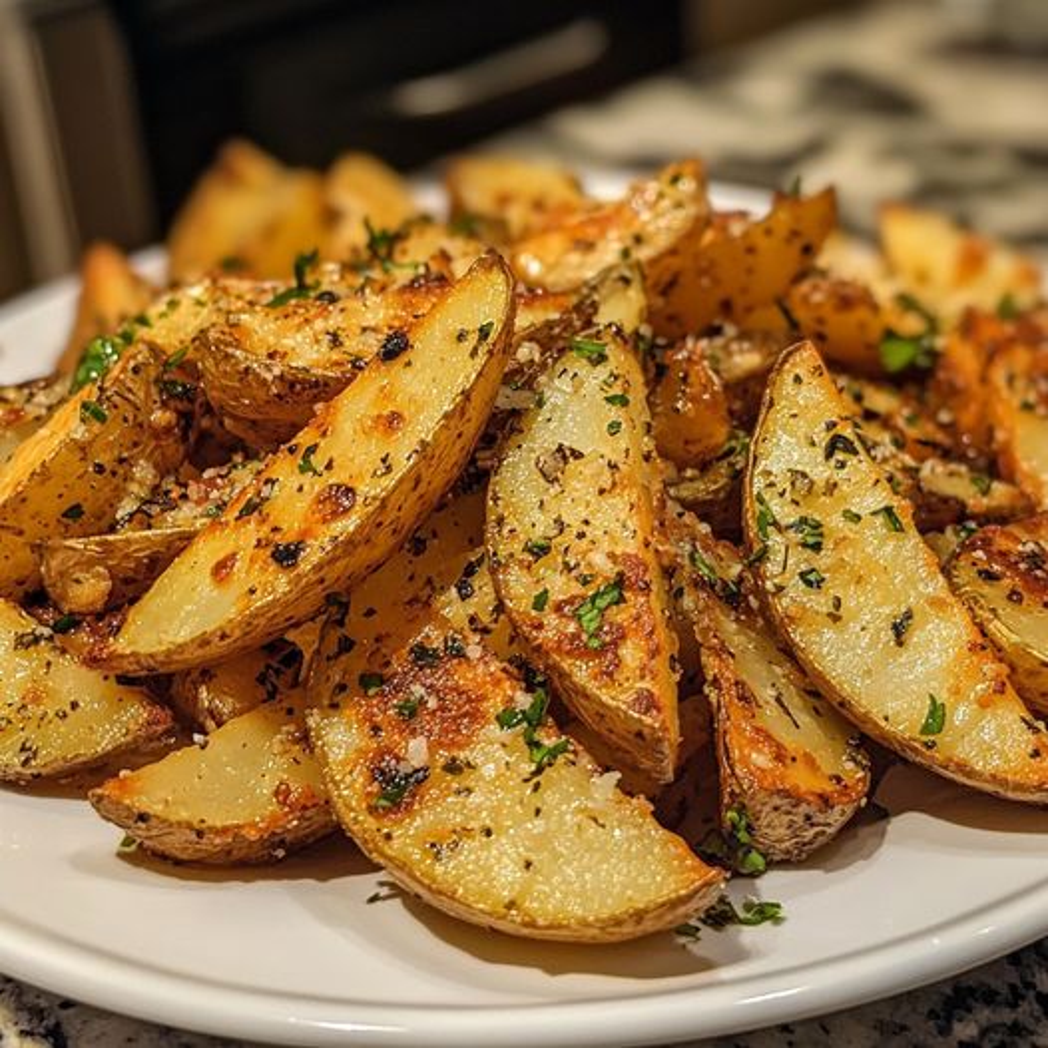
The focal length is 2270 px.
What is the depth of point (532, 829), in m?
0.379
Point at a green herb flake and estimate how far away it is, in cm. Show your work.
Location: (596, 610)
Edges: (586, 646), (616, 576)
Size in the image = sqrt((616 - 586)**2 + (646 - 576)**2) = 76 px
Actual size ~ 1.3 cm
Depth = focal length * actual size / size in the image = 2270 * 1.3 / 76 = 38.8 cm
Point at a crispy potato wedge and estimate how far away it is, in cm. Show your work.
Location: (588, 552)
Edges: (564, 357), (620, 764)
Size in the image = sqrt((620 - 564)**2 + (764 - 357)**2) = 411 px
Actual size ~ 7.2 cm
Depth = focal length * actual size / size in the image = 2270 * 7.2 / 411 = 39.8 cm
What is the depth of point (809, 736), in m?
0.399
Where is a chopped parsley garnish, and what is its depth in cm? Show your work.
Location: (532, 728)
Edges: (534, 686), (548, 766)
Size in the image = sqrt((548 - 534)**2 + (766 - 686)**2) = 81 px
Actual size ~ 1.4 cm
Depth = focal length * actual size / size in the image = 2270 * 1.4 / 81 = 39.2 cm
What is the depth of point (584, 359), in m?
0.421
